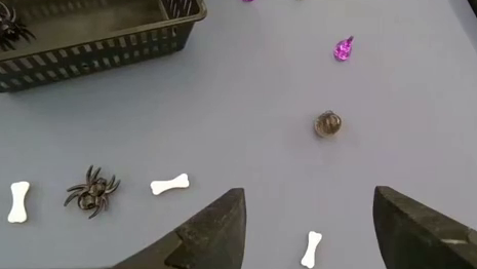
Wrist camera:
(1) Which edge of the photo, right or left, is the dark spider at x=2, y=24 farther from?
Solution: right
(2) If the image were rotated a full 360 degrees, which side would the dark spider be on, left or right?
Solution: left
